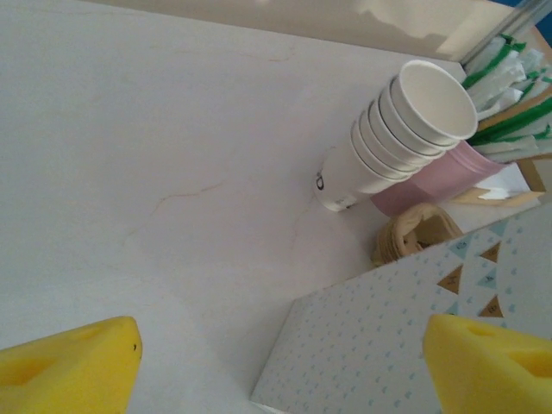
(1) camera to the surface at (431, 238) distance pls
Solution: 42.7 centimeters
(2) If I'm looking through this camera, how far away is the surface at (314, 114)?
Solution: 51.6 centimeters
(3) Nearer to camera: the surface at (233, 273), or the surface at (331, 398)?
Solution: The surface at (331, 398)
